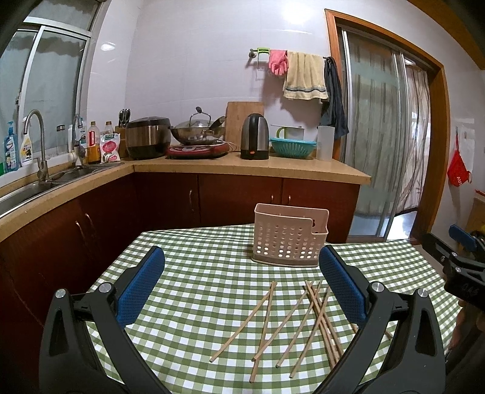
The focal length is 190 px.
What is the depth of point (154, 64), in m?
1.131
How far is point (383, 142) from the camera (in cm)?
133.4
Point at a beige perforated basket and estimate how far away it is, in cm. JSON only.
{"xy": [290, 235], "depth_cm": 42.5}
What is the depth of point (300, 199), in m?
0.776
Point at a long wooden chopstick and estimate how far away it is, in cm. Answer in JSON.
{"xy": [273, 283], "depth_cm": 39.5}
